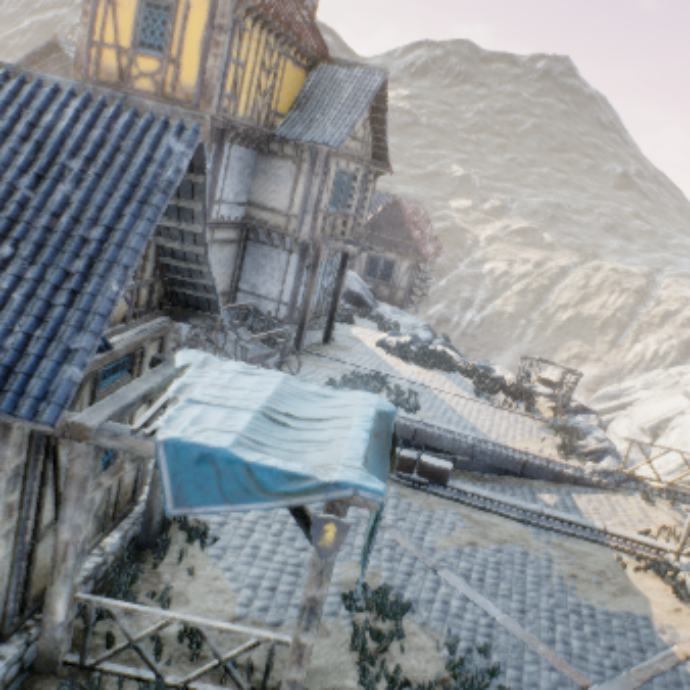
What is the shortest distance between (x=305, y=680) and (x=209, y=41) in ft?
49.2

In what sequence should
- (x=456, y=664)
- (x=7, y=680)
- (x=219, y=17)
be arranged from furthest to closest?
1. (x=219, y=17)
2. (x=456, y=664)
3. (x=7, y=680)

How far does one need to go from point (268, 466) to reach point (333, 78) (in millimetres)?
17956

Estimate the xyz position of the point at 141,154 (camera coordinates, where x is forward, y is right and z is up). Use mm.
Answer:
(7664, -2231, 2171)

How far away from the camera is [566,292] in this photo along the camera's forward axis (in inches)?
2673

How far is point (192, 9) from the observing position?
16891mm

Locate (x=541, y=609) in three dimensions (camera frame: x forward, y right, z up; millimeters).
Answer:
(10957, 3417, -4501)

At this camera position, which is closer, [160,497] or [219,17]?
[160,497]

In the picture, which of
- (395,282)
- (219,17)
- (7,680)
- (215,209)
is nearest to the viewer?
(7,680)

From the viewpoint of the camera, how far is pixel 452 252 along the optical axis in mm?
74527

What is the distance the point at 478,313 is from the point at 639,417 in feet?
69.3

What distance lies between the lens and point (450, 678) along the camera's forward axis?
354 inches

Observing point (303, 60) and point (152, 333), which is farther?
point (303, 60)

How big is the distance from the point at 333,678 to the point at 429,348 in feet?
64.9

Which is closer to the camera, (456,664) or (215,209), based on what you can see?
(456,664)

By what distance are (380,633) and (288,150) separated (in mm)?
15838

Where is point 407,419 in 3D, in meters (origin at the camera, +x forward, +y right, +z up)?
(18.66, 1.89, -2.10)

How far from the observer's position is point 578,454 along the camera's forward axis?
1895 centimetres

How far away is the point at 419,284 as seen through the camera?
38.7 metres

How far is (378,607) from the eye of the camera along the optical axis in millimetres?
9980

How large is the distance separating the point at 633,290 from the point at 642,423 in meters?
26.0

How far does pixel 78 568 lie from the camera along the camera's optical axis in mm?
7801

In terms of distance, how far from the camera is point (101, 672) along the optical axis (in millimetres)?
8049
